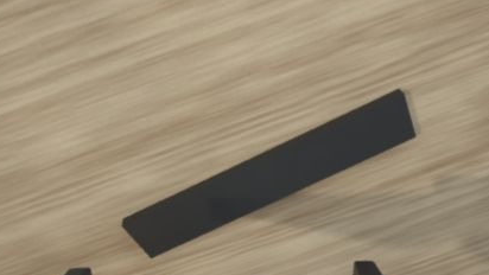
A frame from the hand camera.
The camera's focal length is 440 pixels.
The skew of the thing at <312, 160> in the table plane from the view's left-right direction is 25 deg.
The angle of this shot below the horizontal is 60 deg.
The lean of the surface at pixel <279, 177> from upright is 90 deg.
